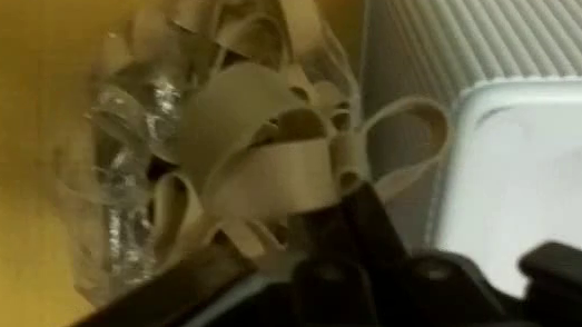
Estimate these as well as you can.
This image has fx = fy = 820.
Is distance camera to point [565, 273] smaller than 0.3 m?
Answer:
yes
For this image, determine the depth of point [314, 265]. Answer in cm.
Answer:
Estimated at 12.6 cm.
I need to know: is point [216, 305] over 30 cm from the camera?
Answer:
no
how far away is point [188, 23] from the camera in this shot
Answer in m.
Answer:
Looks like 0.298 m.
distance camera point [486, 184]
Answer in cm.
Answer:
Approximately 31.3 cm.
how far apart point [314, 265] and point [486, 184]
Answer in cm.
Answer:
About 19.8 cm.
